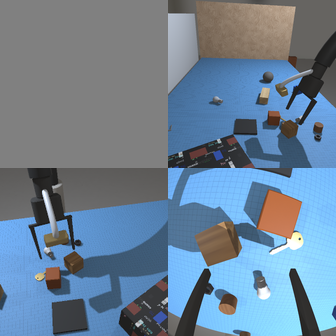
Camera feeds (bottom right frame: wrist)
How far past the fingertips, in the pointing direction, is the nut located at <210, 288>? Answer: About 1.4 cm, forward only.
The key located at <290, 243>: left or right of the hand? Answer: Right, no doubt.
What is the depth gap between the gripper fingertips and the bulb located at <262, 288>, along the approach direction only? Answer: Around 1.0 cm to go.
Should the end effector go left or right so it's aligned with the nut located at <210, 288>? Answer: Left, as far as I can tell.
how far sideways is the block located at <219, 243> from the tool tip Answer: Should be 3.1 cm left.
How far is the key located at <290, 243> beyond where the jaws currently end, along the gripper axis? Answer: About 4.6 cm, forward only.
